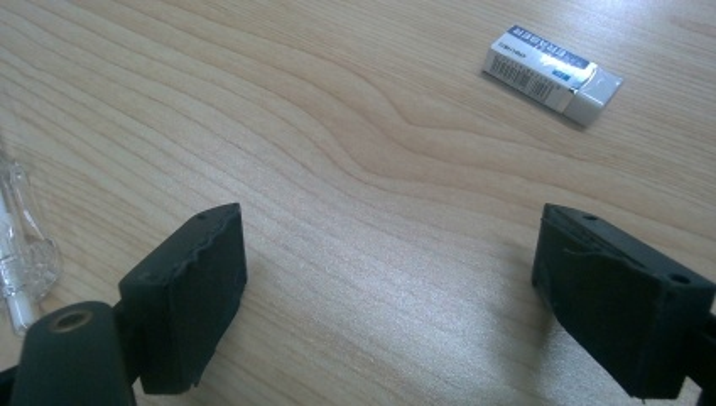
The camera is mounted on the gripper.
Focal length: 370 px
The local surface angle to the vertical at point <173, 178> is 90°.
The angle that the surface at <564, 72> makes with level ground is 6°.
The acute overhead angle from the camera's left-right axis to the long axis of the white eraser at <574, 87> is 40°.
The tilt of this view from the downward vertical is 28°.
